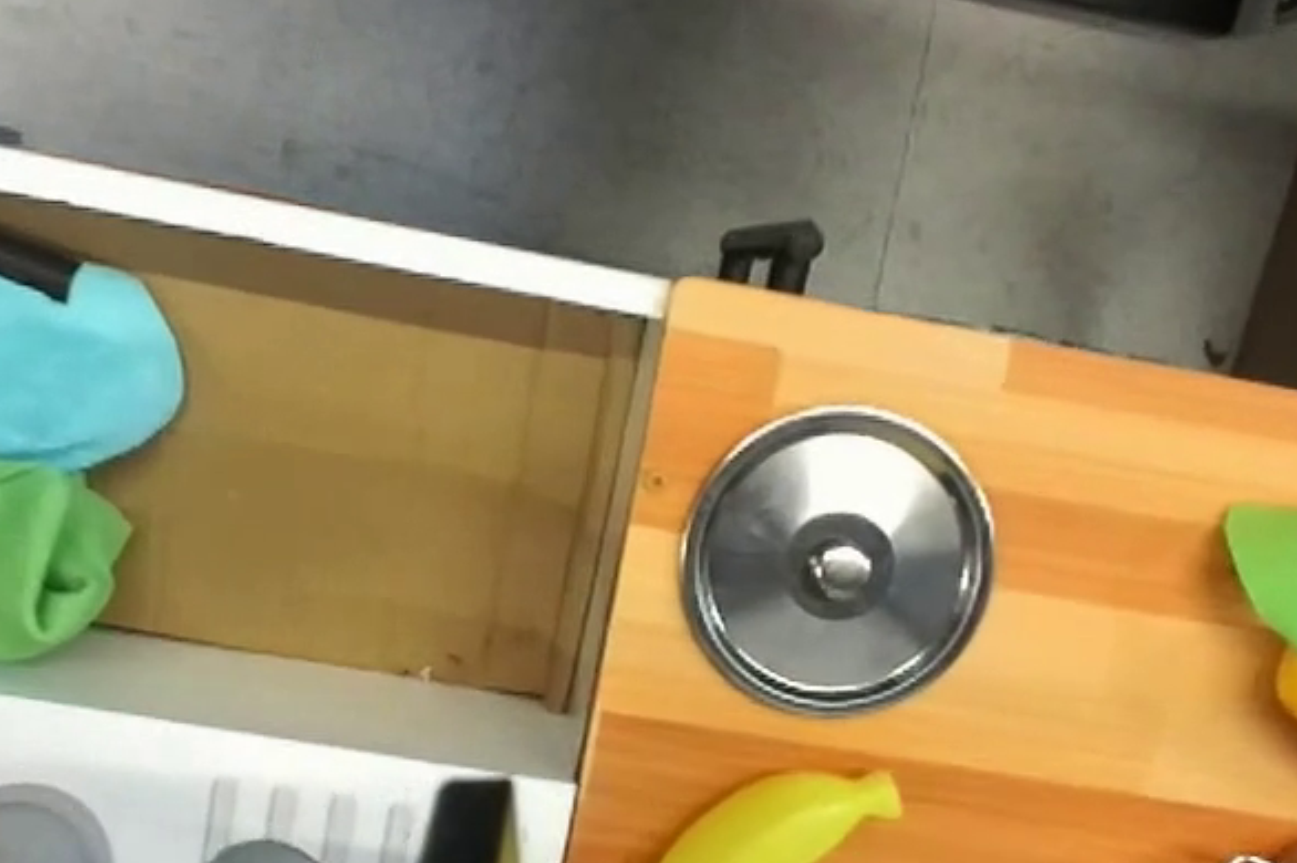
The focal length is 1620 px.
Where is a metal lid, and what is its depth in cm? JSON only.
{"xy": [839, 523], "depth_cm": 50.0}
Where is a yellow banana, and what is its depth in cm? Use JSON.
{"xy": [771, 828], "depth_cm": 50.2}
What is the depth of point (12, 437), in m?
0.51
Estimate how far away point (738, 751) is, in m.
0.52
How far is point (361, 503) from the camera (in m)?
0.58
